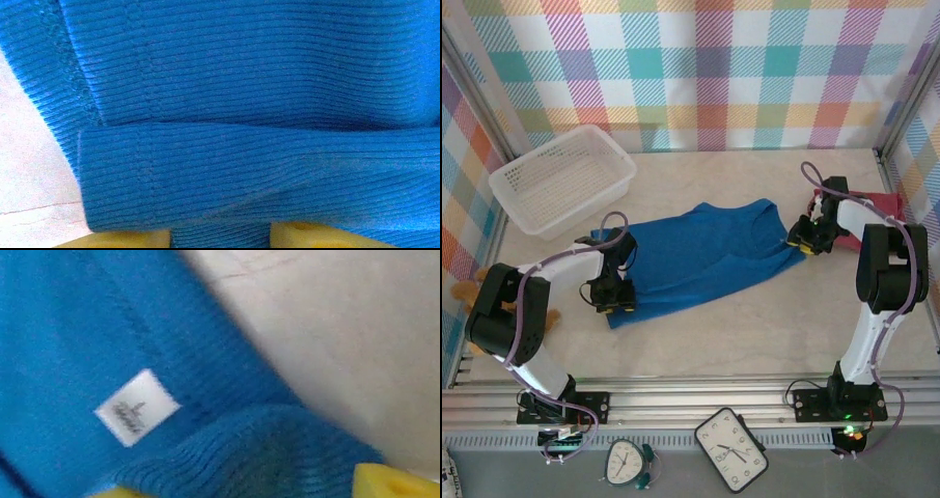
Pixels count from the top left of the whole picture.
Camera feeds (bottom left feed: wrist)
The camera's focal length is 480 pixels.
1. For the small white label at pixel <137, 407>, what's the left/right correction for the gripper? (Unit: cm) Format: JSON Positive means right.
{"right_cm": -3.4}
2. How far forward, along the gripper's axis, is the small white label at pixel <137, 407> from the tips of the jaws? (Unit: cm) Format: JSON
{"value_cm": 2.7}
